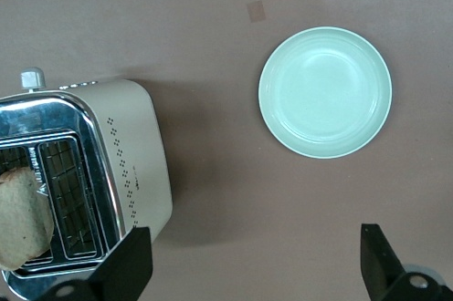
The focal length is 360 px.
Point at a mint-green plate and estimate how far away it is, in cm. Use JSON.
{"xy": [325, 82], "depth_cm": 54.4}
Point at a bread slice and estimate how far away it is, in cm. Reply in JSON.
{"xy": [18, 214], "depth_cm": 38.8}
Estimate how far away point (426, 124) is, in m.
0.56
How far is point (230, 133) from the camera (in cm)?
56.6
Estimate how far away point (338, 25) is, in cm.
53.9
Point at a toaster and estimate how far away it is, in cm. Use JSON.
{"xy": [88, 139], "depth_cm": 38.3}
